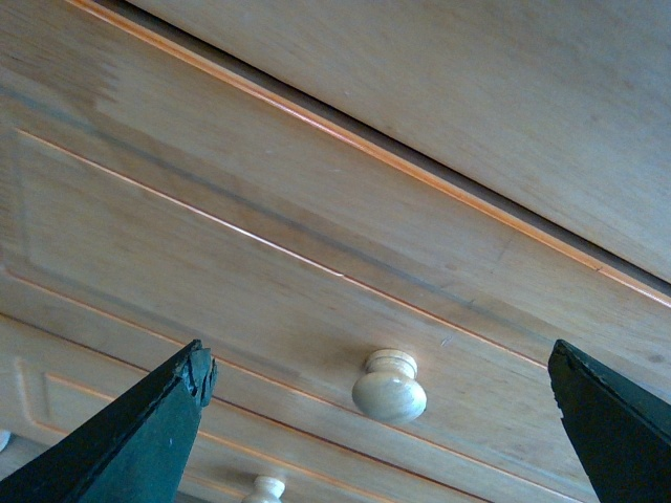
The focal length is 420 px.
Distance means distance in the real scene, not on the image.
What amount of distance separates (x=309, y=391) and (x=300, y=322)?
0.143 feet

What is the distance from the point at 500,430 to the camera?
0.559ft

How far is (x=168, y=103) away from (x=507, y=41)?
0.261ft

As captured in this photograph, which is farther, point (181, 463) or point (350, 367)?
point (350, 367)

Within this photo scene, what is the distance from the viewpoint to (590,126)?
3.45 inches

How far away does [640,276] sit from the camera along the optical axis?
114 millimetres

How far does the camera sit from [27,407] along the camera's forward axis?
0.240 metres

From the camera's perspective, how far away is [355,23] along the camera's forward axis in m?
0.083

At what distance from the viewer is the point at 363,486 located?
9.02 inches

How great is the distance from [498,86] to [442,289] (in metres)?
0.062

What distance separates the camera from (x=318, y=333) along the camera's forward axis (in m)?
0.151

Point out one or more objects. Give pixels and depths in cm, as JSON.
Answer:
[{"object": "closed drawer", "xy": [211, 241], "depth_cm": 13.2}]

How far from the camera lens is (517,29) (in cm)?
7.8

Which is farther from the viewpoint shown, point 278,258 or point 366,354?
point 366,354

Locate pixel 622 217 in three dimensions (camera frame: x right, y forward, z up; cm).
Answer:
(6.9, 10.0, 1.0)

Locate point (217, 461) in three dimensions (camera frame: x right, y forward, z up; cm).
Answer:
(-6.9, 24.0, -11.9)

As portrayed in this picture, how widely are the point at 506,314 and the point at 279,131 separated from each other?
0.087 m
